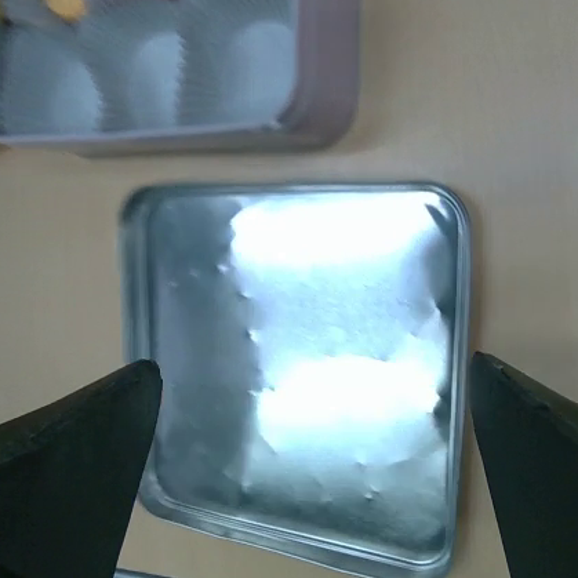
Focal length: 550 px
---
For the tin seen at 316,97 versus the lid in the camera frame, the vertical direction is up.
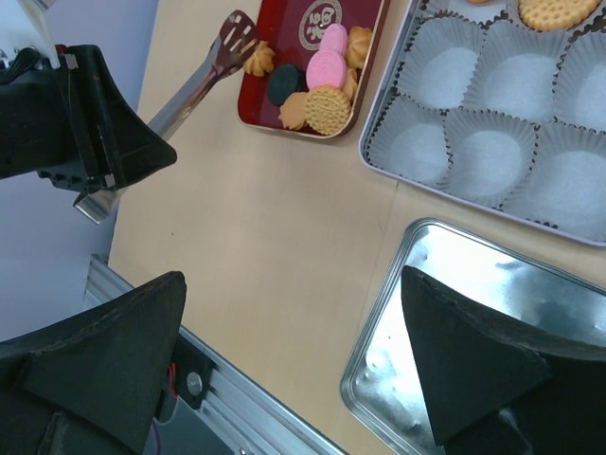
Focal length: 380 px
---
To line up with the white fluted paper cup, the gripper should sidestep right.
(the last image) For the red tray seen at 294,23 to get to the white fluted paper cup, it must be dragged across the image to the right.
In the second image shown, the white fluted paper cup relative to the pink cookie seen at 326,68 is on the right.
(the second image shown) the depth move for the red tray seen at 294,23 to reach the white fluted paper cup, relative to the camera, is closer
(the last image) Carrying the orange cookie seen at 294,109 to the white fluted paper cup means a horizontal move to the right in the frame.
